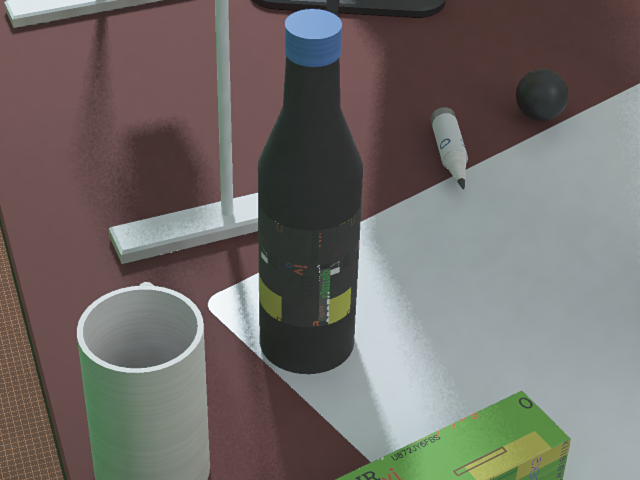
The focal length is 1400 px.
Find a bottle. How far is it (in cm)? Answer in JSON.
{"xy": [309, 208], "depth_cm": 77.5}
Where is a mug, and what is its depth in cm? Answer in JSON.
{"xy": [145, 402], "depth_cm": 71.7}
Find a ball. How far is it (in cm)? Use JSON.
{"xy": [542, 94], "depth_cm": 104.3}
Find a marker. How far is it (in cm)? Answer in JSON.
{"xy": [450, 143], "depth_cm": 101.5}
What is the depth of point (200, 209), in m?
0.962
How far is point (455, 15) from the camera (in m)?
1.189
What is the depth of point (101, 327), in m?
0.752
